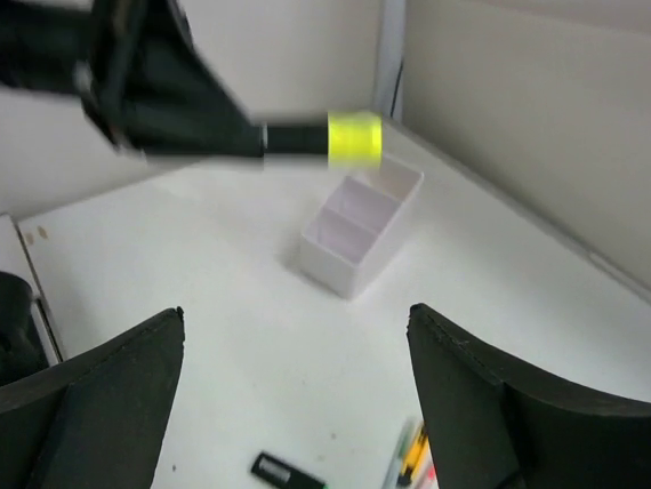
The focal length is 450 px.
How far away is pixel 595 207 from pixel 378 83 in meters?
0.502

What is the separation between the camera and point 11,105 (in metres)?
0.596

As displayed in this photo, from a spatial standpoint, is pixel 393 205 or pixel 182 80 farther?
pixel 393 205

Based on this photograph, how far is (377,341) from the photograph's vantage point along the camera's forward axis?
1.862 ft

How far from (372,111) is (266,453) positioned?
2.570ft

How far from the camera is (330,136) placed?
263 mm

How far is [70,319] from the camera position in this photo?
0.555 metres

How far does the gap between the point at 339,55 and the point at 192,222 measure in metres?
0.450

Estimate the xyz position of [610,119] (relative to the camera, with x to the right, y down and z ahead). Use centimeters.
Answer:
(39.8, -17.4, 64.1)

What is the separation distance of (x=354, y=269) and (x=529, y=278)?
0.929 feet

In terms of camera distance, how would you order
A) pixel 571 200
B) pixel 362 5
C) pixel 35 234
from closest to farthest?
1. pixel 35 234
2. pixel 571 200
3. pixel 362 5

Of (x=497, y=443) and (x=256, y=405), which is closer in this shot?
(x=497, y=443)

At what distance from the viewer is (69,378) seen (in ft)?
0.279

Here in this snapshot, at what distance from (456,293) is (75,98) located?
51.8cm

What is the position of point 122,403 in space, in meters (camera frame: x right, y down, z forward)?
(-0.045, 0.035, 0.097)

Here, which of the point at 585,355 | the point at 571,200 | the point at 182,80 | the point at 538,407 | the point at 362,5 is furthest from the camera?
the point at 362,5

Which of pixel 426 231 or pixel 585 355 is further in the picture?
pixel 426 231

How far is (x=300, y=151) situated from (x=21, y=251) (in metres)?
0.557

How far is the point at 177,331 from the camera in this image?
13.8 cm

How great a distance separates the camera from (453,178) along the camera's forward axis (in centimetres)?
83.0

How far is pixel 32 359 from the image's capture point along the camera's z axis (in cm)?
46.3

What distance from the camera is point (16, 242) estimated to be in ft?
2.088

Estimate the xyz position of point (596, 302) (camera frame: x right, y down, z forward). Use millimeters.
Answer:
(383, 82, 642)
